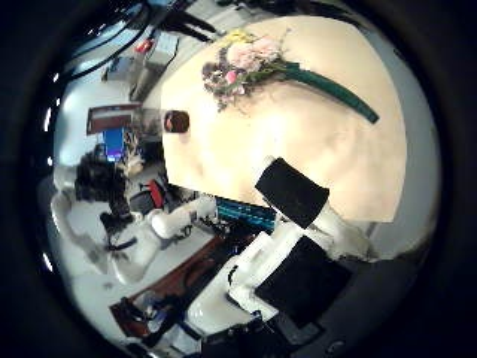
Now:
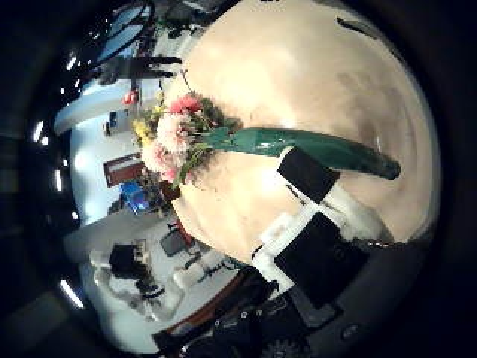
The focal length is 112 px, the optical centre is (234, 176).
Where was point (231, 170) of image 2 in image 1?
[277, 100]
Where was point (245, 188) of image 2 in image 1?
[284, 112]
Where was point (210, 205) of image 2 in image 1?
[234, 131]
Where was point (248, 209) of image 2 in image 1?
[280, 130]
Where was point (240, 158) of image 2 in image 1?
[288, 91]
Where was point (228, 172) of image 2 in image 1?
[273, 99]
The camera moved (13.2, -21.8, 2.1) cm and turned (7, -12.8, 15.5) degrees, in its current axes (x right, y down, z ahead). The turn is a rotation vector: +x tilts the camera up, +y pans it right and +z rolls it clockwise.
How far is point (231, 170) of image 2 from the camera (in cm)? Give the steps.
Same point in image 1: (277, 100)
Lens distortion: too large to triangulate
Depth by eye ≈ 25.9 cm
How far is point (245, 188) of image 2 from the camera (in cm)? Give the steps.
Same point in image 1: (284, 112)
Lens distortion: too large to triangulate
Depth by eye ≈ 25.0 cm
